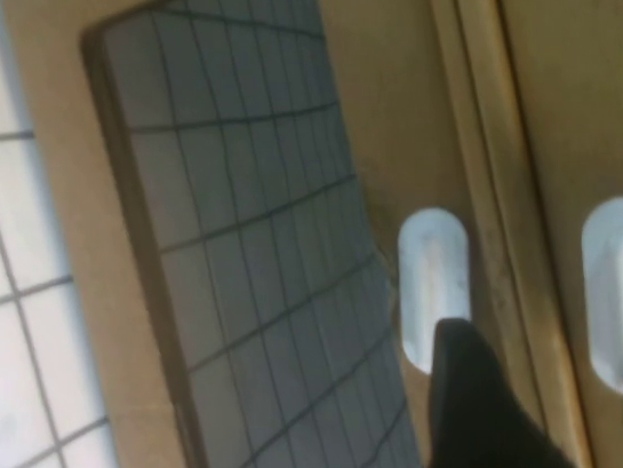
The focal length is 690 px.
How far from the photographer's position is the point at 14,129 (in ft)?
0.746

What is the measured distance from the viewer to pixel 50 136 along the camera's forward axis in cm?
21.8

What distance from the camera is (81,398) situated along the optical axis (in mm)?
229

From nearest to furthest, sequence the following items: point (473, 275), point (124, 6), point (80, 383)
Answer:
1. point (473, 275)
2. point (124, 6)
3. point (80, 383)

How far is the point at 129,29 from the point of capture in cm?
20.5

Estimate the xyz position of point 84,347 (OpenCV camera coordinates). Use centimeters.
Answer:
(-7.7, 3.8, 23.3)

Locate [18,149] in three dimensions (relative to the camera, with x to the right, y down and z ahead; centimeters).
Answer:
(-9.7, -2.8, 22.8)

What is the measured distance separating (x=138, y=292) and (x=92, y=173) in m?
0.040

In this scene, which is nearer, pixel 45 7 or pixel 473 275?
pixel 473 275

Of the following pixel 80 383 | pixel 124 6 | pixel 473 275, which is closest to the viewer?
pixel 473 275

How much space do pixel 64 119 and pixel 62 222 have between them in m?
0.033

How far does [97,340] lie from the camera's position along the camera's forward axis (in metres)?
0.222

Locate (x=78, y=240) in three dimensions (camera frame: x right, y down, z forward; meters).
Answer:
(-0.074, 0.002, 0.220)

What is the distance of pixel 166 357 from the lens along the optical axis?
0.209 m

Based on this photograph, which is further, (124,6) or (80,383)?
(80,383)

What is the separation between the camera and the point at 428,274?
0.155m

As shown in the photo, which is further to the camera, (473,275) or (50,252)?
(50,252)

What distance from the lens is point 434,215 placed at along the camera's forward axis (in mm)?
156

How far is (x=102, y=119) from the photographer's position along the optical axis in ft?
0.677

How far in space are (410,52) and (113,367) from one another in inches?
5.37

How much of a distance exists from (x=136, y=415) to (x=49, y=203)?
0.253 ft

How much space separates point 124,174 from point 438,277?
0.104 m

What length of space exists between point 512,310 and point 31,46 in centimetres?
16.4
